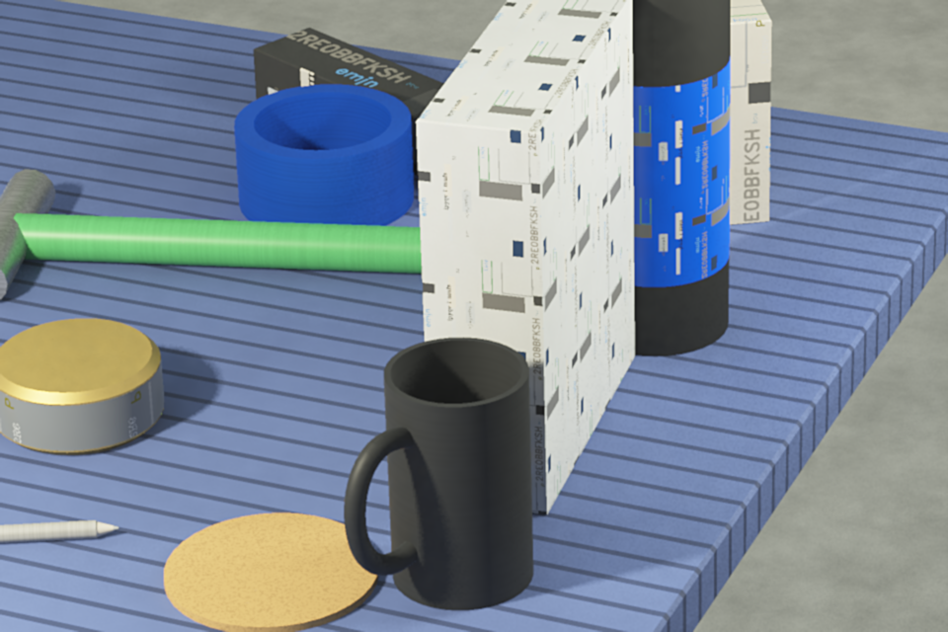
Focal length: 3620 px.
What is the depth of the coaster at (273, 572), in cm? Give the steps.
Actual span ≈ 9.4 cm
Edges: (164, 572), (367, 572)
Span in the image = 367 - 164 = 203 px
Distance = focal length * actual span / span in the image = 3620 * 9.4 / 203 = 167.6 cm
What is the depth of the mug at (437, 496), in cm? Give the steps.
Actual span ≈ 12.1 cm
Edges: (434, 340), (440, 609)
Span in the image = sqrt((440 - 434)^2 + (609 - 340)^2) = 269 px
Distance = focal length * actual span / span in the image = 3620 * 12.1 / 269 = 162.8 cm
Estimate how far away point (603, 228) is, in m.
1.745
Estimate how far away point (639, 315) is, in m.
1.829
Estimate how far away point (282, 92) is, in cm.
202.3
